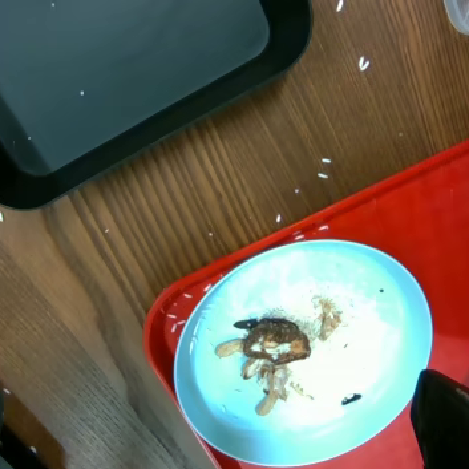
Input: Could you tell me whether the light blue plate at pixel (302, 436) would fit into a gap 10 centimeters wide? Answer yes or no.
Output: no
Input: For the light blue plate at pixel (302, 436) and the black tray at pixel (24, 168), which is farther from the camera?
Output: The more distant is the light blue plate.
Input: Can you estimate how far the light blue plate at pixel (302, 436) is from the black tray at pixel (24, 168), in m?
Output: Best guess: 0.280 meters.
